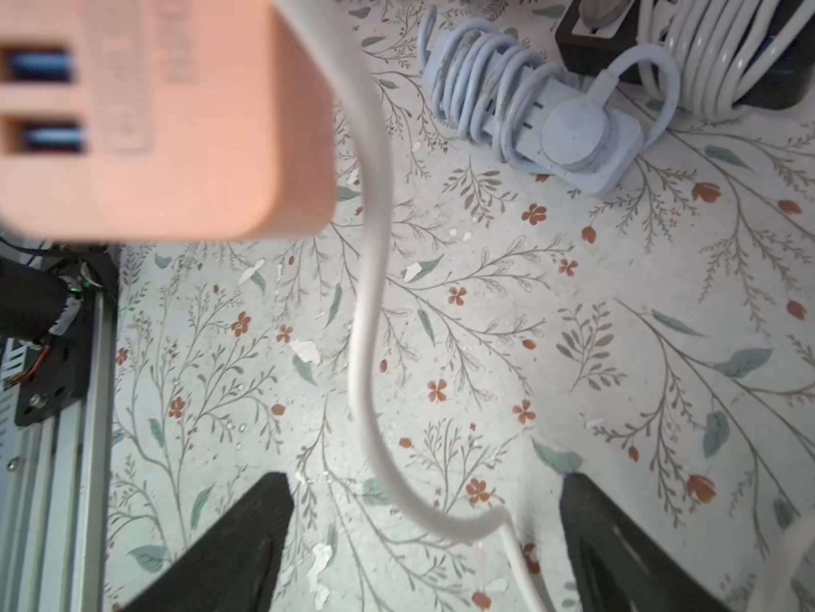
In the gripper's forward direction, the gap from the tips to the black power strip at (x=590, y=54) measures 24.5 centimetres.
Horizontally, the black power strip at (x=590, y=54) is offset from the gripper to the right.
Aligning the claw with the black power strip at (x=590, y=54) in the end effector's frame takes 12.2 centimetres right and 12.7 centimetres up.
